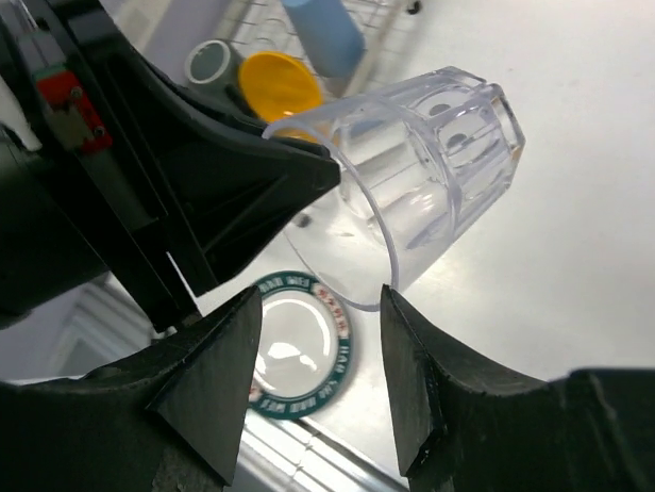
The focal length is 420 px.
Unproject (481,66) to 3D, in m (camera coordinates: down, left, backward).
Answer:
(-0.257, -0.221, -0.594)

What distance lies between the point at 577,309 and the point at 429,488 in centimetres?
48.6

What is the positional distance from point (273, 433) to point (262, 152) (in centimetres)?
51.0

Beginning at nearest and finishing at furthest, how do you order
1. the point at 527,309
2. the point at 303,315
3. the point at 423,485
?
the point at 423,485 → the point at 527,309 → the point at 303,315

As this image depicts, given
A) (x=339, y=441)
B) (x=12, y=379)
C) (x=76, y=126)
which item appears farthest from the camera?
(x=12, y=379)

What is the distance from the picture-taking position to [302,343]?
0.585 metres

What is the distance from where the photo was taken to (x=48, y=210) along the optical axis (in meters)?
0.117

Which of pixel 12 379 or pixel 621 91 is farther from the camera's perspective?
pixel 12 379

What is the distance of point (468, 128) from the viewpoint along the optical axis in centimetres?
17.9

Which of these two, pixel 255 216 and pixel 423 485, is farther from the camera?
pixel 255 216

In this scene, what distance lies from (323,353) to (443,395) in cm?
52.5

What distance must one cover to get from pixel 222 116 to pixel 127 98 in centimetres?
5.1

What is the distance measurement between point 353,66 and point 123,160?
0.553m

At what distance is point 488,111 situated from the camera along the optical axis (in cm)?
18.7

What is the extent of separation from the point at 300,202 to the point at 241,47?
27.00 inches

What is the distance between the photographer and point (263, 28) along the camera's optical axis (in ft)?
2.496

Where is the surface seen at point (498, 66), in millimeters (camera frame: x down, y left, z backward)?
(-254, -242, -585)

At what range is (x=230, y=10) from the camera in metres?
0.725

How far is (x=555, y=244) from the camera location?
505 mm

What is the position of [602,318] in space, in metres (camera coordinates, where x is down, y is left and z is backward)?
(0.083, -0.315, -0.469)

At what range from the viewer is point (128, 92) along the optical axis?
11.2 centimetres

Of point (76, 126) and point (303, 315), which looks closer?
point (76, 126)

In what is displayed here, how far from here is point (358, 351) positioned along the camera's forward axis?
0.560 meters
